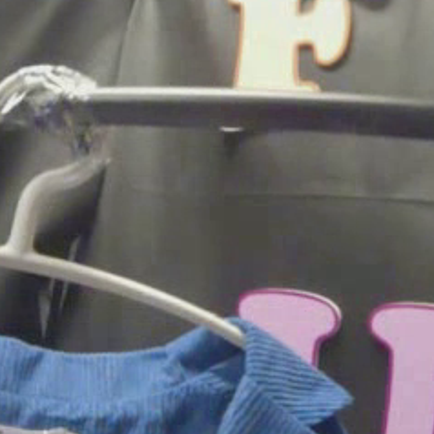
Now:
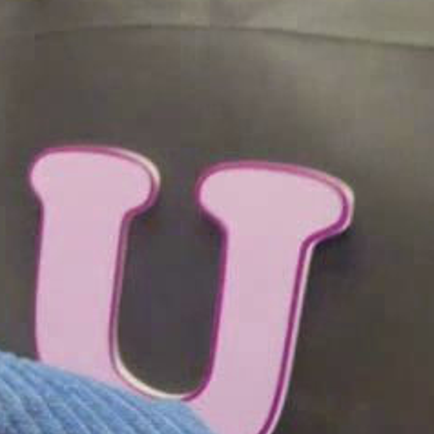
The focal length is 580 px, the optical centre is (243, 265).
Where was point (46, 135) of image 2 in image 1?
[248, 279]
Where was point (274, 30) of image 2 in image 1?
[415, 198]
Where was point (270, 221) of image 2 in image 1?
[422, 343]
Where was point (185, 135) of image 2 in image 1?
[355, 282]
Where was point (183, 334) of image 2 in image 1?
[362, 422]
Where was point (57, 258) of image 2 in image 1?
hidden
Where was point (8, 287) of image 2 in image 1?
hidden
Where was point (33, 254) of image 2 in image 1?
hidden
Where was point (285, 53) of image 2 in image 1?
[425, 217]
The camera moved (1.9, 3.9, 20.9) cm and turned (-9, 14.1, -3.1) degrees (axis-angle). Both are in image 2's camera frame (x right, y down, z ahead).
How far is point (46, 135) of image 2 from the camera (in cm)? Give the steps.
Same point in image 1: (248, 279)
Lens distortion: too large to triangulate
Estimated depth: about 53.1 cm
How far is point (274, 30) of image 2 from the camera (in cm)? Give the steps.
Same point in image 1: (415, 198)
Lens distortion: too large to triangulate
Estimated depth: about 45.3 cm
